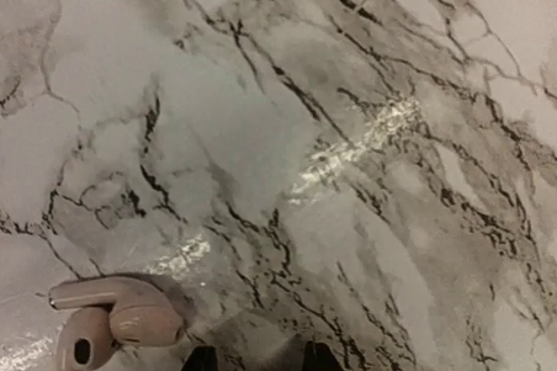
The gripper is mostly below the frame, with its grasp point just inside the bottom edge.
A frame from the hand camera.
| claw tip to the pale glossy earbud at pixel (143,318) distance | 3.1 centimeters |
